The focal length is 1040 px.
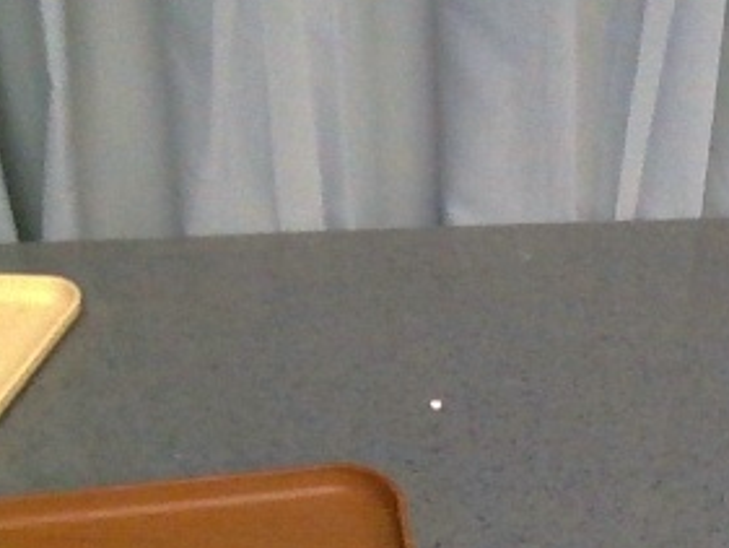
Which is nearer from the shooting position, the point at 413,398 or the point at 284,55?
the point at 413,398

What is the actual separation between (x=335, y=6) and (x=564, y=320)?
0.800 ft

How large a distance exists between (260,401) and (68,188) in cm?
26.1

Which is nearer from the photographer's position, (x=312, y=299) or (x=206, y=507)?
(x=206, y=507)

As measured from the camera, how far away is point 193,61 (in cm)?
67.8

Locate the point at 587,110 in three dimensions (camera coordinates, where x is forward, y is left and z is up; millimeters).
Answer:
(678, -145, 105)

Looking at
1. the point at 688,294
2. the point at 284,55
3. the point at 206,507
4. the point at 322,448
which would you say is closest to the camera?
the point at 206,507

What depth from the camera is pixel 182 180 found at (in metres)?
0.727

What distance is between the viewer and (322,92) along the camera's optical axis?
0.695 meters

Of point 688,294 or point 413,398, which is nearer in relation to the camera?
point 413,398

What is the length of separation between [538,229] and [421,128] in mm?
106

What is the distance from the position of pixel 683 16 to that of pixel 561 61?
7.9cm

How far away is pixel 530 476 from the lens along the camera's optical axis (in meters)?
0.483

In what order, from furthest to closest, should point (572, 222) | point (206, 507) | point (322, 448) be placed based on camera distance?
point (572, 222) → point (322, 448) → point (206, 507)

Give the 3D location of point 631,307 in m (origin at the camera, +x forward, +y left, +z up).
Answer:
(0.623, -0.163, -0.021)

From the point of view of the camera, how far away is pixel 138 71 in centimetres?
69.9

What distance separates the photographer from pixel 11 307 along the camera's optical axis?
0.661m

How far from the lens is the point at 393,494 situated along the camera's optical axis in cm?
46.3

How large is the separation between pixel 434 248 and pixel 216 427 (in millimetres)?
232

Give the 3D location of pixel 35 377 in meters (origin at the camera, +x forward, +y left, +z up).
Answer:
(0.585, 0.183, -0.059)

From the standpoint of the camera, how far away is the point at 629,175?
2.299 feet

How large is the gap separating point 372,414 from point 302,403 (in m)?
0.039

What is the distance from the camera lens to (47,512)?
475 mm
